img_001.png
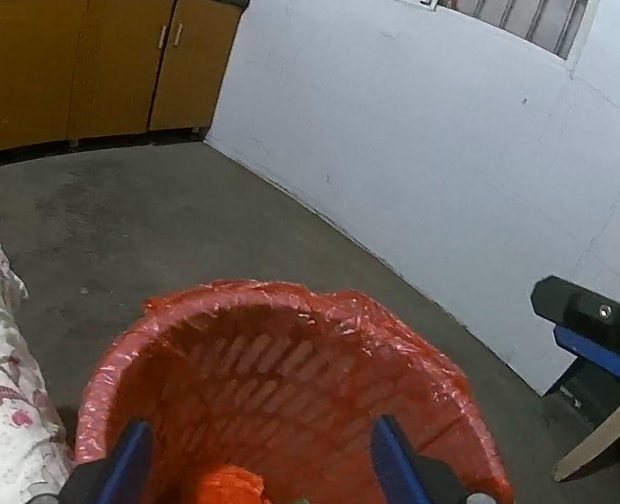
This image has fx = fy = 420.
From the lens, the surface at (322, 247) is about 1.515 meters away.
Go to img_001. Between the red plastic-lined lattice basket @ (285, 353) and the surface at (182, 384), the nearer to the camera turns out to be the surface at (182, 384).
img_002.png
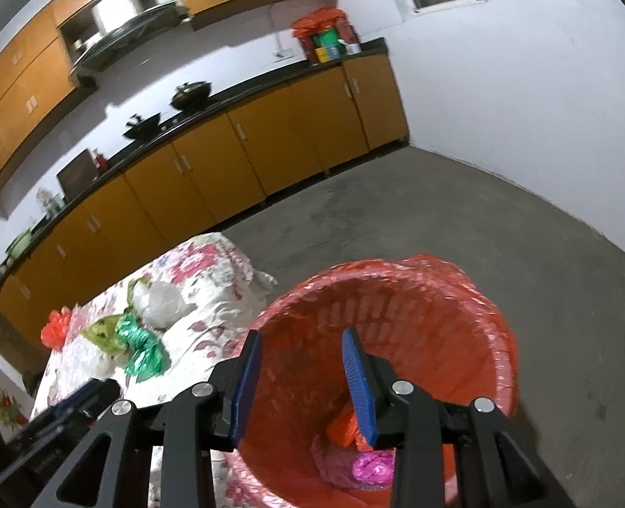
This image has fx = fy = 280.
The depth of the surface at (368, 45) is 1.576 meters.
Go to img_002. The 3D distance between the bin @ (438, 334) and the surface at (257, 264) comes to 1.153 meters.
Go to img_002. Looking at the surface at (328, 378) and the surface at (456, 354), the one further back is the surface at (328, 378).
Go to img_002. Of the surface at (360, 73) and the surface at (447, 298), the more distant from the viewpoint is the surface at (360, 73).
